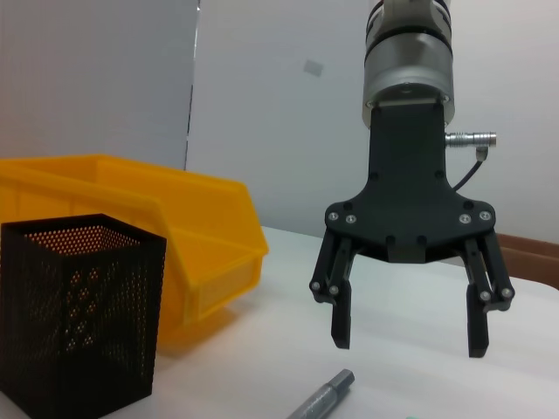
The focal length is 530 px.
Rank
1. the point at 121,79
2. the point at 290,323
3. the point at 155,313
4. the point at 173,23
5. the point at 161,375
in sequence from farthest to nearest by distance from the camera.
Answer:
the point at 173,23
the point at 121,79
the point at 290,323
the point at 161,375
the point at 155,313

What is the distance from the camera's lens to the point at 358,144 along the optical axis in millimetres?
892

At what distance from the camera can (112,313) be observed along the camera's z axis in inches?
12.29

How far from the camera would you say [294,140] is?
0.90 m

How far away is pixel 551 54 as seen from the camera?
7.303ft

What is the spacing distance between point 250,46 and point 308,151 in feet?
0.65

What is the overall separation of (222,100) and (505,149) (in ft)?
6.04

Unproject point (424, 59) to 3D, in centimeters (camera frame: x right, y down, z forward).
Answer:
(9.1, -9.3, 32.5)

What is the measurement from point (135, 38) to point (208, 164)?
0.26m

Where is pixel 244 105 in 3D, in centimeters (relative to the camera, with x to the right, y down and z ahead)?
(-4.8, -18.1, 89.6)

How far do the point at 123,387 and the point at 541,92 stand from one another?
2.38 m

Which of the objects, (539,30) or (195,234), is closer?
(195,234)

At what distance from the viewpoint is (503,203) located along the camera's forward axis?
2.42 meters

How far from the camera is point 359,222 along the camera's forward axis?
308 millimetres

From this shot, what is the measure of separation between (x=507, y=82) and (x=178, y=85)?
186.1cm

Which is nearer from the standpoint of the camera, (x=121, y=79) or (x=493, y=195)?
(x=121, y=79)

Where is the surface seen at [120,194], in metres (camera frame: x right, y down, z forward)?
(-0.116, -0.014, 0.402)

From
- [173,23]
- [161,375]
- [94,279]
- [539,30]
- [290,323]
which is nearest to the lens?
[94,279]

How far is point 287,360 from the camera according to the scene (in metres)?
0.43

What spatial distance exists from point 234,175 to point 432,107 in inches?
24.30

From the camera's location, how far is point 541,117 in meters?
2.31

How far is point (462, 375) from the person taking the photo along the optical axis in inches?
17.40

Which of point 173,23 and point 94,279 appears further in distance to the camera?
point 173,23
